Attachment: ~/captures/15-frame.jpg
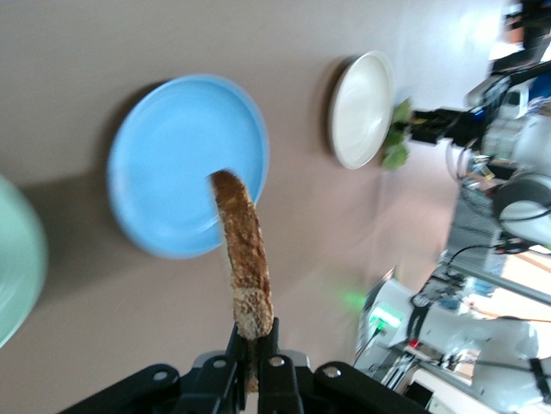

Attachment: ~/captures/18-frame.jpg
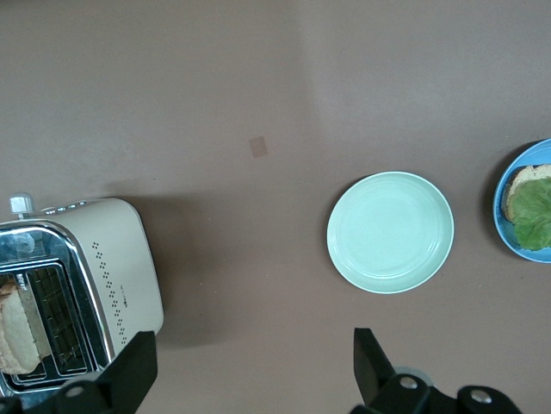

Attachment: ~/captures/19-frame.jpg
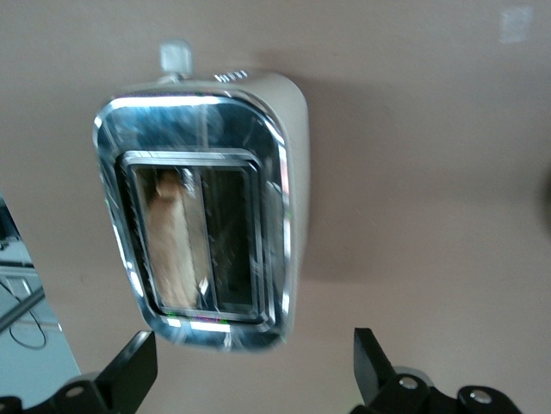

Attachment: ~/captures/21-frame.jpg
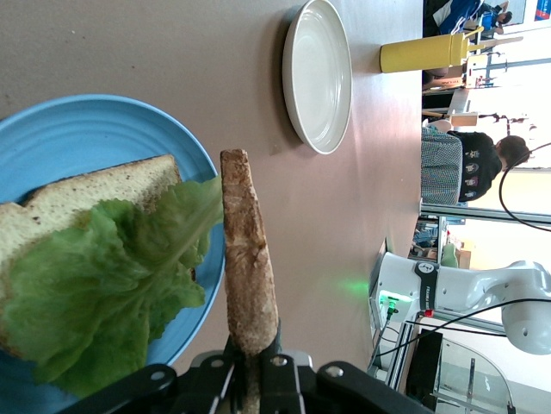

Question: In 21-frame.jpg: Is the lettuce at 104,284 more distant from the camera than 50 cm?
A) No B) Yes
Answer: A

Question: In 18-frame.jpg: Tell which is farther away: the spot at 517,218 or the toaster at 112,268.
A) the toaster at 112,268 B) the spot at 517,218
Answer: B

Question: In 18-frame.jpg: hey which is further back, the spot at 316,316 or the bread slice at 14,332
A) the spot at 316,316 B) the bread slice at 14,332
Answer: A

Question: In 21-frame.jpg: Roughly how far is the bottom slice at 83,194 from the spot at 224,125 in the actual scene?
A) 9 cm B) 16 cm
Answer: B

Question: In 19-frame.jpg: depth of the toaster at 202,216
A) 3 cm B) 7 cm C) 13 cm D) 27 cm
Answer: D

